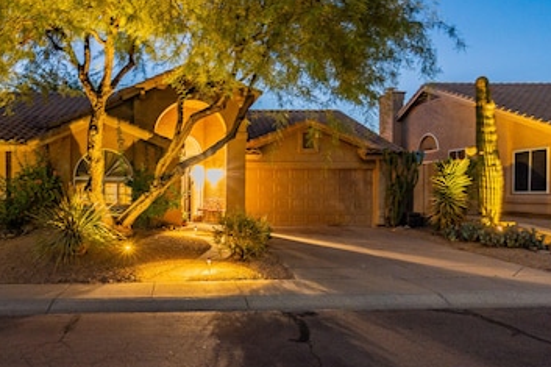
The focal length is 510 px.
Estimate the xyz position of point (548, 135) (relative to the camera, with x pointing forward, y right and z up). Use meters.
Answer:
(19.83, 9.51, 1.74)

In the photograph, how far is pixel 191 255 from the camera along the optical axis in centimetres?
1110

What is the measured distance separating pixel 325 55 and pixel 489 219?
28.5 feet

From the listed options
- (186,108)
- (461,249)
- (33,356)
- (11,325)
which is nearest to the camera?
(33,356)

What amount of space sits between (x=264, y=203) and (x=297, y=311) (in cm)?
1047

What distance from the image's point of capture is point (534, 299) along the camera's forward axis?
888 cm

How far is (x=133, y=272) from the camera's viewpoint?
9433mm

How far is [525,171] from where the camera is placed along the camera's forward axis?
2095cm

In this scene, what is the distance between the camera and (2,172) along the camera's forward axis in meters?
14.9

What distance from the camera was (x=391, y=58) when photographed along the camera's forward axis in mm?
10089

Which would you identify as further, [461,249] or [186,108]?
[186,108]

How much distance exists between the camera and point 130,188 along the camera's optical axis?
608 inches

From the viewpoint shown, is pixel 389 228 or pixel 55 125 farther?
pixel 389 228

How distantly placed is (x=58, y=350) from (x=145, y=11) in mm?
5469

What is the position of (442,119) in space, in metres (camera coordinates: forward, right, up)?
(25.41, 7.65, 3.03)

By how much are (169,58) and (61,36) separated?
8.17 feet

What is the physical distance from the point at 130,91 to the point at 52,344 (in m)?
10.7

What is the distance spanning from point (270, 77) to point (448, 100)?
17360 mm

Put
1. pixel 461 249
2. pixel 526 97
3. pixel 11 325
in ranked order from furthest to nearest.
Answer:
pixel 526 97 → pixel 461 249 → pixel 11 325

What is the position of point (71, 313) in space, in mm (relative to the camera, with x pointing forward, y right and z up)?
(7322, -3071, -1951)

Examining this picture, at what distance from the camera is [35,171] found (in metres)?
13.9

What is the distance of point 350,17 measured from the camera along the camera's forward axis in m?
9.28

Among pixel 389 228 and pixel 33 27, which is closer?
pixel 33 27
